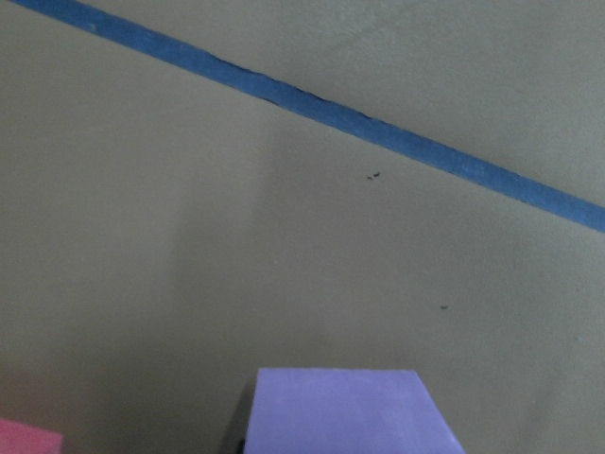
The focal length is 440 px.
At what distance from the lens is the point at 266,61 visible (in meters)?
0.183

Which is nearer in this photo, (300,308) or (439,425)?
(439,425)

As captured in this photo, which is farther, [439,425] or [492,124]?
[492,124]

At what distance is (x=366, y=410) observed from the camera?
0.466 ft

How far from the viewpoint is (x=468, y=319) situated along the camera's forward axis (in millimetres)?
195

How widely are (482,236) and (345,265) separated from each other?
62mm

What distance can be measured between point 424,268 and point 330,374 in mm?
63

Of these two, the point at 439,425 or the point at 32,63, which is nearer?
the point at 439,425

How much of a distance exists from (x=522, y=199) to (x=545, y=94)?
4.6 centimetres

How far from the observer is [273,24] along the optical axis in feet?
0.598

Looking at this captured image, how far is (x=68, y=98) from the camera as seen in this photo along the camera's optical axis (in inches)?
7.19

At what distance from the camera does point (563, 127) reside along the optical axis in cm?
18.9

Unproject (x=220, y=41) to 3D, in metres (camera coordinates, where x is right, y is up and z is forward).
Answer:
(-0.035, 0.077, 0.182)

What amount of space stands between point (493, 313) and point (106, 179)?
0.587ft

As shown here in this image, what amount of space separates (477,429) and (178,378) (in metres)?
0.137

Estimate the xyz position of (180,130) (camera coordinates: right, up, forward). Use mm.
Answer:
(-52, 40, 185)

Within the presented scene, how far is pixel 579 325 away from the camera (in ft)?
0.645

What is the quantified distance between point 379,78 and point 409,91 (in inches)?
0.55

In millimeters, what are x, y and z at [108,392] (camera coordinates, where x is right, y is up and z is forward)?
(-86, -73, 193)

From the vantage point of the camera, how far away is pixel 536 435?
200 millimetres

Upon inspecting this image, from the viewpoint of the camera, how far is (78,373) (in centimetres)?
19.2
